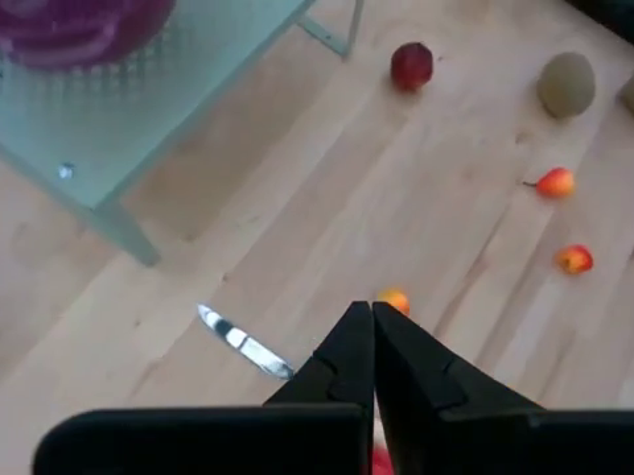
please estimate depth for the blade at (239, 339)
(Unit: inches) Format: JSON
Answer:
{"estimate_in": 14.8}
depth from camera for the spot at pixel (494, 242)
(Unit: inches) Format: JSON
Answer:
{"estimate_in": 17.3}
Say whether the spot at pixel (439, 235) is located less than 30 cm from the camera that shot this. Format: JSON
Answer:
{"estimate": false}
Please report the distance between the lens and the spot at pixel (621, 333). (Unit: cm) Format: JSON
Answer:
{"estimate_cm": 42.3}
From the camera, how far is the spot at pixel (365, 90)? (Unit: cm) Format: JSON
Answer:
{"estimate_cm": 47.1}
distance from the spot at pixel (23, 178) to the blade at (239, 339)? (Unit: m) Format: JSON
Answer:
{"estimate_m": 0.248}
